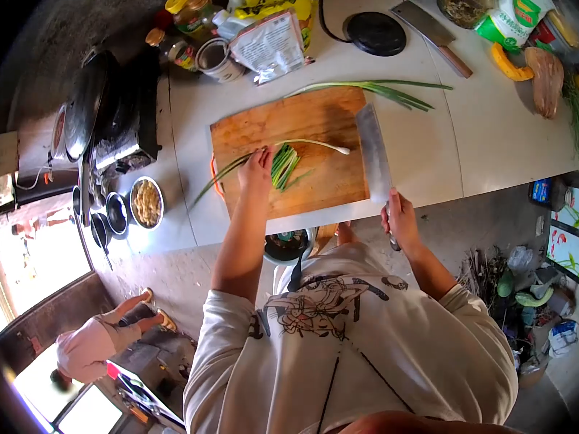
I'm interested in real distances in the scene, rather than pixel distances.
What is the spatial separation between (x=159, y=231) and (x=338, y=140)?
159.1cm

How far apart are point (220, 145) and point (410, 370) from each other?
587 millimetres

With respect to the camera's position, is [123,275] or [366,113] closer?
[366,113]

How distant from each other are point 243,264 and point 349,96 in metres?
0.43

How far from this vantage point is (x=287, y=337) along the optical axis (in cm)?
21.8

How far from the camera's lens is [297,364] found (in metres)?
0.18

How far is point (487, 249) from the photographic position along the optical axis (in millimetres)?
1127

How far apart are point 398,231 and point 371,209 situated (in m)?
0.15

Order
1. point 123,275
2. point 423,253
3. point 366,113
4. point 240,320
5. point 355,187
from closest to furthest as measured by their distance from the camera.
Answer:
1. point 240,320
2. point 423,253
3. point 366,113
4. point 355,187
5. point 123,275

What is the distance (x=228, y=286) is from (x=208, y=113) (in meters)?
0.46

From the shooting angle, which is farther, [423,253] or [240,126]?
[240,126]

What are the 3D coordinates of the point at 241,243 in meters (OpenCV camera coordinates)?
(-0.081, 0.045, 0.366)

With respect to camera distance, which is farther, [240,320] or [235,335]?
[240,320]

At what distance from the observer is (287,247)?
792 millimetres

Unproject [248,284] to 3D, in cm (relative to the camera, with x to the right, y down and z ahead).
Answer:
(-6.8, 11.1, 35.4)

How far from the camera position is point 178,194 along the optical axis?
60.3 centimetres

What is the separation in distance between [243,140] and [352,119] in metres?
0.27

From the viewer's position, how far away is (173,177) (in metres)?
0.59

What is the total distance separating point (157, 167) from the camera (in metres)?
0.59

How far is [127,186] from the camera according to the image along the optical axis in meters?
0.66

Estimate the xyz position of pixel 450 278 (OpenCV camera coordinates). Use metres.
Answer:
(0.292, 0.117, 0.317)

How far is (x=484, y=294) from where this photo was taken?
41.15 inches

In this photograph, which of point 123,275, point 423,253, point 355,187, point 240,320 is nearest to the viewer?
point 240,320
